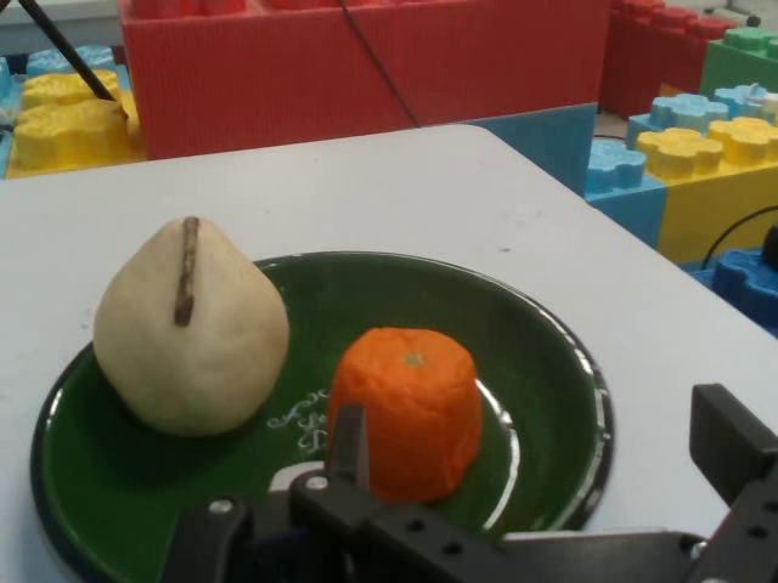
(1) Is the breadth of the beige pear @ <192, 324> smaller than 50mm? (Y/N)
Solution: N.
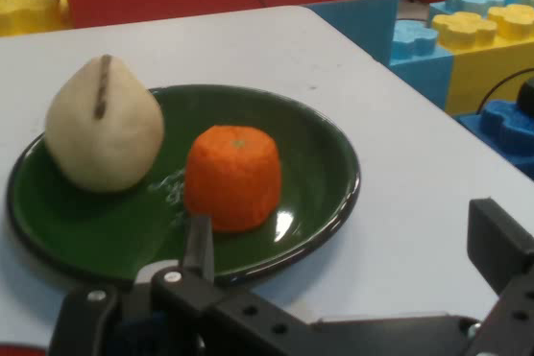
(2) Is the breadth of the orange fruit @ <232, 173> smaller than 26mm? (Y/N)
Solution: N.
